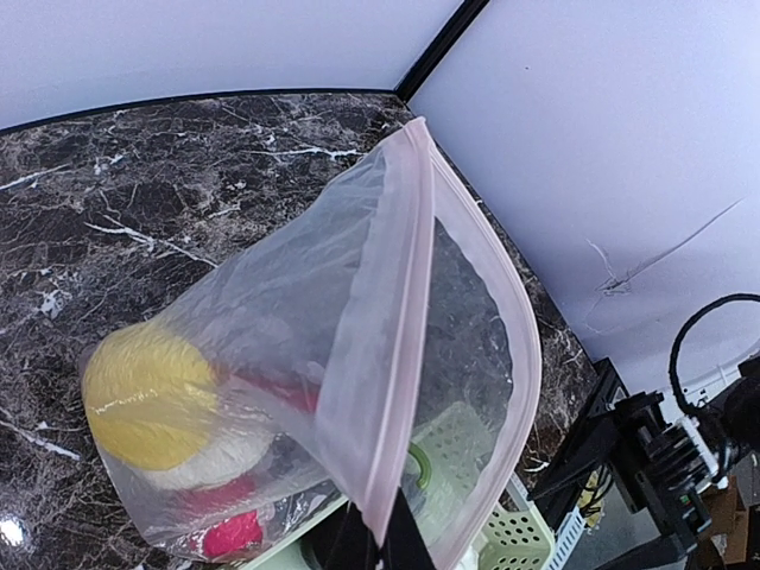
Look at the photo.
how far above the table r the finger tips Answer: 10.7 in
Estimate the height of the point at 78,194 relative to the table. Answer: 0.0 in
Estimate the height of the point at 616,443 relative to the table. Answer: 8.7 in
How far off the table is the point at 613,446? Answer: 8.6 in
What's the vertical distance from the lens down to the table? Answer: 14.3 in
